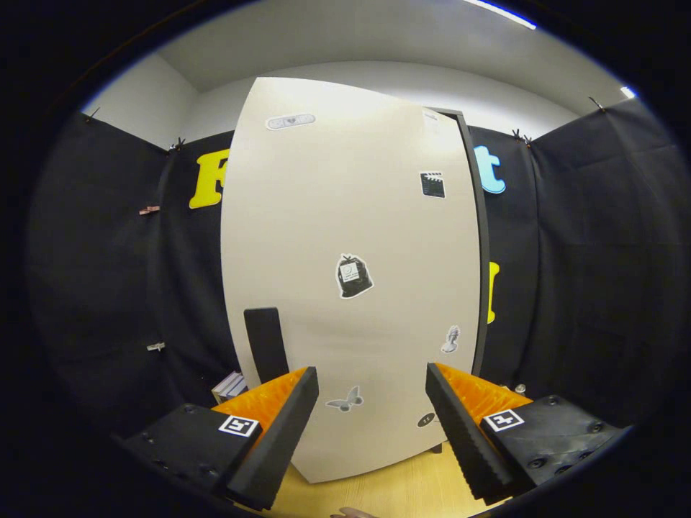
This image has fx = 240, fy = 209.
the spot at (266, 259) depth estimate (mm): 230
estimated depth of the spot at (510, 419) (mm): 53
lens-to-spot at (180, 265) distance (mm): 747
d(the spot at (266, 259), the spot at (557, 167)) (mm): 1166
depth to the spot at (371, 153) (mm): 273
the spot at (239, 329) depth (mm): 214
